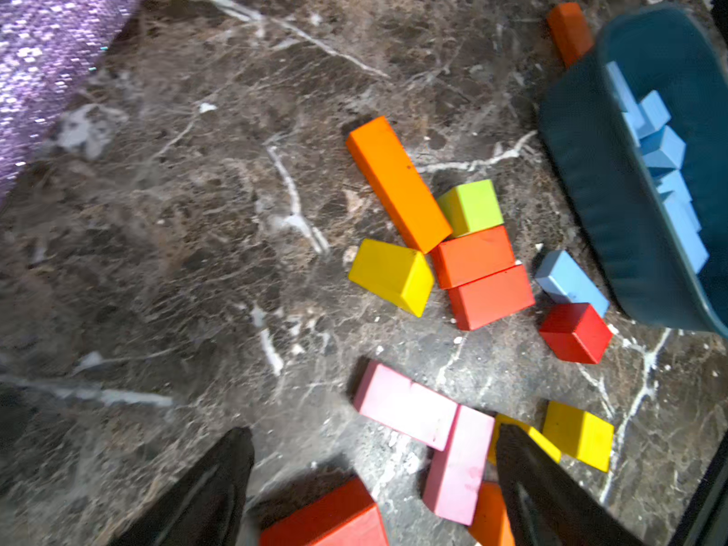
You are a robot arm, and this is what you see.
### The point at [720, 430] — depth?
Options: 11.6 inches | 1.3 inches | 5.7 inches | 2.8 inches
11.6 inches

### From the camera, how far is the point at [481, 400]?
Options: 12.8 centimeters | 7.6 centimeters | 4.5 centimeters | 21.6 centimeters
21.6 centimeters

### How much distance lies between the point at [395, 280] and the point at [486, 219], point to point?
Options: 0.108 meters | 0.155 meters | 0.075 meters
0.075 meters

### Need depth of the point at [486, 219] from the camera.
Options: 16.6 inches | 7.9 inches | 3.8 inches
7.9 inches

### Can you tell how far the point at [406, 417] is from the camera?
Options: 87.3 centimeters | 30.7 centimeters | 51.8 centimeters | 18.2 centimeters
18.2 centimeters

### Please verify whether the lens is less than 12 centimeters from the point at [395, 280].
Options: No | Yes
No

